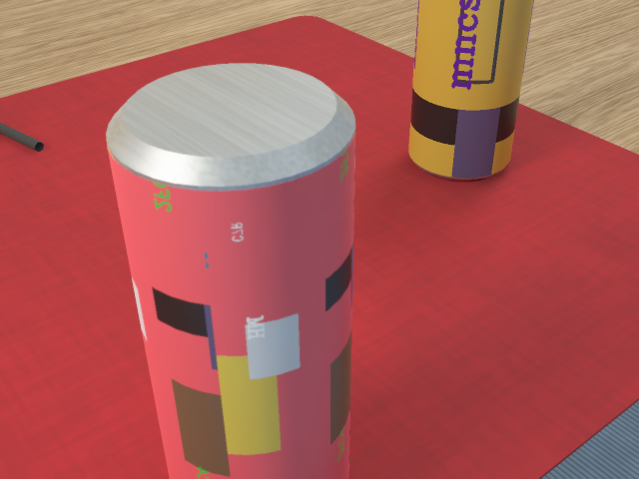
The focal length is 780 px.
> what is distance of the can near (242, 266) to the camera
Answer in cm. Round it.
16
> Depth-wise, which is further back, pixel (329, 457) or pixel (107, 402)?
pixel (107, 402)
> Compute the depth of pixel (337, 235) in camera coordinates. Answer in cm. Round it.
17
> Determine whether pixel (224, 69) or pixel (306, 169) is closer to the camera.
pixel (306, 169)
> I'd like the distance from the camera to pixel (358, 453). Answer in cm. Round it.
26
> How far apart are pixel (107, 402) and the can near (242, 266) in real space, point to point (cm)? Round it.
14
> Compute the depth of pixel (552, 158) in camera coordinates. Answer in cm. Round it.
42
